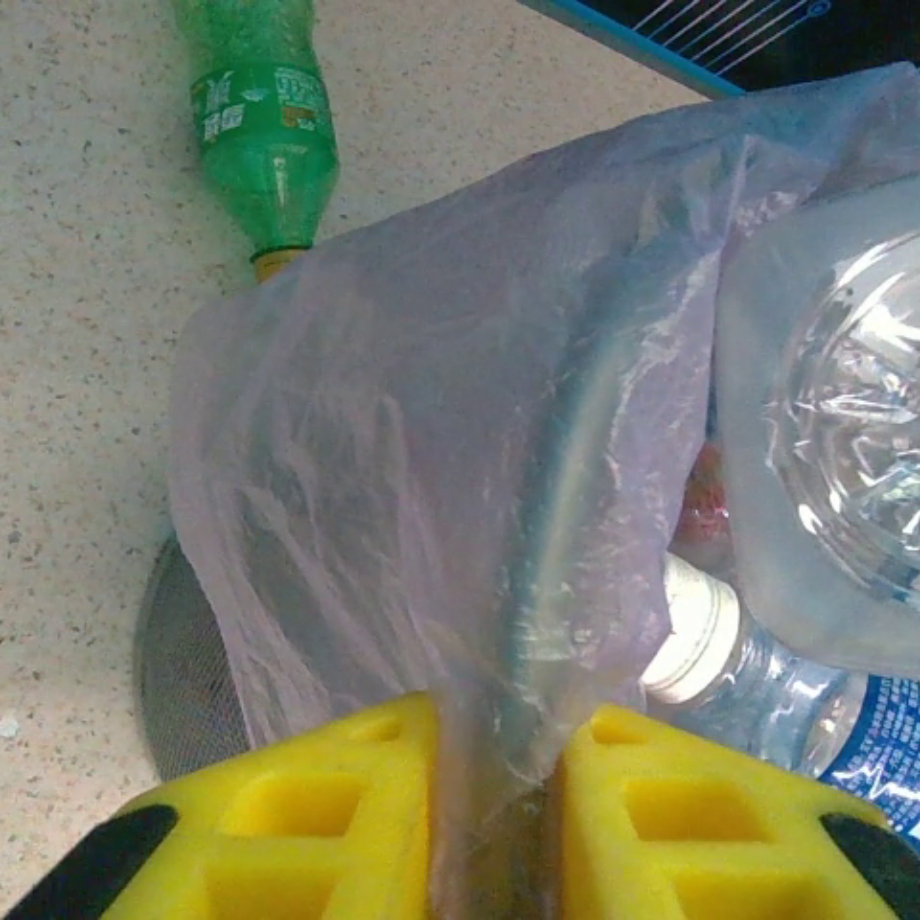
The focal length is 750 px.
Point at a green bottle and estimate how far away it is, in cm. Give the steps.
Pixel: (265, 115)
Edges: (195, 143), (331, 120)
Size in the image = sqrt((331 - 195)^2 + (143 - 120)^2) = 138 px
Actual size ≈ 6.0 cm
Distance = focal length * actual size / size in the image = 750 * 6.0 / 138 = 32.6 cm
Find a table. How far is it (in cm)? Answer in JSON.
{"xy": [6, 384], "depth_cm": 29.3}
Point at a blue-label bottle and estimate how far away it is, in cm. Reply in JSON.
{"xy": [897, 748], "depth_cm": 15.0}
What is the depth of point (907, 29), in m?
0.613
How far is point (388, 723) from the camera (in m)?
0.080
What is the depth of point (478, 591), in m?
0.083
